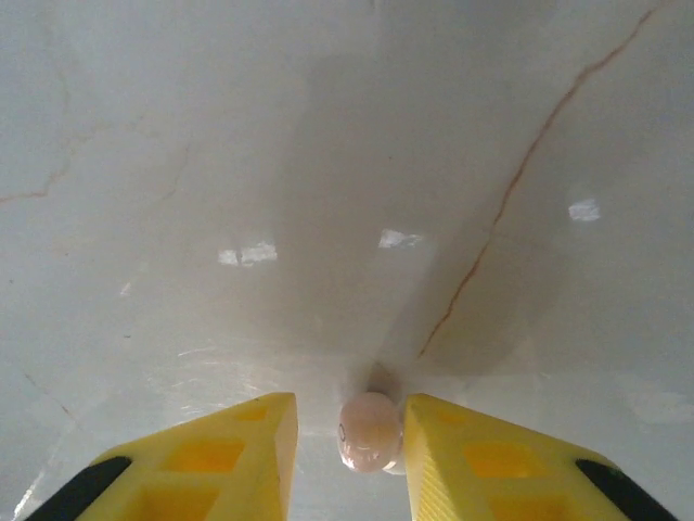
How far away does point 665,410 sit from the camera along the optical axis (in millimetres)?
92

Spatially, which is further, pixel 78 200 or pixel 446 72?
pixel 78 200

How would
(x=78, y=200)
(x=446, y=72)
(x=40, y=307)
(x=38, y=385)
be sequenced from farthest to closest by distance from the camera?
1. (x=38, y=385)
2. (x=40, y=307)
3. (x=78, y=200)
4. (x=446, y=72)

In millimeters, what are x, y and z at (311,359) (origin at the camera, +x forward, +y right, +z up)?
(103, -8, -24)

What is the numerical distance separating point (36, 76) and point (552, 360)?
4.38 inches

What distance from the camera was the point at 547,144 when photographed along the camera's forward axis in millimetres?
64

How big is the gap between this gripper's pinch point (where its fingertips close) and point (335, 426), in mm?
27

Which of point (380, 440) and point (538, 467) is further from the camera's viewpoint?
point (380, 440)

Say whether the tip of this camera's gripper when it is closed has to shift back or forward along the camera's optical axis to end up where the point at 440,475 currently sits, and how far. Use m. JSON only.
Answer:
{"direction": "back", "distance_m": 0.032}

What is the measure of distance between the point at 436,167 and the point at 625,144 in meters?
0.027

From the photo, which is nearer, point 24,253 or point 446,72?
point 446,72

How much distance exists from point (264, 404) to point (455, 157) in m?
0.058

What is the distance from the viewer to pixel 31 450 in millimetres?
165

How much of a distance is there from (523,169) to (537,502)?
4.8 cm

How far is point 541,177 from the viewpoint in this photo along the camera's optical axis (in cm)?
6.7

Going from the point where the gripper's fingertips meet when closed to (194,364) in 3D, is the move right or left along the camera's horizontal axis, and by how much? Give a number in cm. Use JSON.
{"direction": "left", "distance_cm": 4.1}

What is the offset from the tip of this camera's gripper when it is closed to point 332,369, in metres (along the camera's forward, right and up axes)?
(0.010, -0.004, 0.007)

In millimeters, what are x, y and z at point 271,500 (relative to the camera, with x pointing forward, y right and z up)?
(68, -12, -39)

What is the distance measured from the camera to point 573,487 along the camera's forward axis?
0.185 feet

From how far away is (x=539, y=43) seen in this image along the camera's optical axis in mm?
56

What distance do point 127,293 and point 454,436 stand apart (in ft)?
0.259

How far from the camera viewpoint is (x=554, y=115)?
0.201 ft

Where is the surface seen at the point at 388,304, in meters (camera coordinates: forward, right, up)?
(0.088, 0.009, -0.009)

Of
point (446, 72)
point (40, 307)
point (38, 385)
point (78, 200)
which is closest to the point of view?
point (446, 72)

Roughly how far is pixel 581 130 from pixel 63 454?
0.651 ft

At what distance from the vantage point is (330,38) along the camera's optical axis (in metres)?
0.060

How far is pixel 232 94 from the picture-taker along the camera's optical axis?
68 mm
